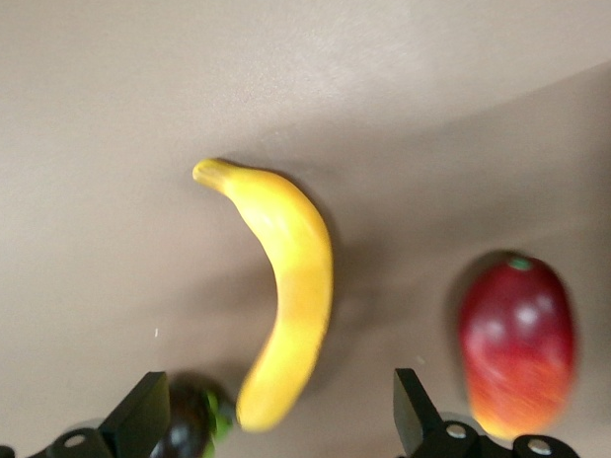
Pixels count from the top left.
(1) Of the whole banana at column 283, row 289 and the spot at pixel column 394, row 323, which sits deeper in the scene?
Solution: The more distant is the spot at pixel column 394, row 323.
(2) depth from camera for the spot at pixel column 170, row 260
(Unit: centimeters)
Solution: About 25.9 centimeters from the camera.
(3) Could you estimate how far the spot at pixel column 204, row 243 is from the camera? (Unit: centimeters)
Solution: About 25.3 centimeters from the camera.
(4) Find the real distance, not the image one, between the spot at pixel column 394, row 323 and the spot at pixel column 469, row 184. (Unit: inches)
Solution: Around 4.1 inches.
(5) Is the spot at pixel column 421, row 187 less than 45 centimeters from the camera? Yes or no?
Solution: Yes.
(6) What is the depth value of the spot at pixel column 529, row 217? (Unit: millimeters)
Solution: The depth is 234 millimeters.
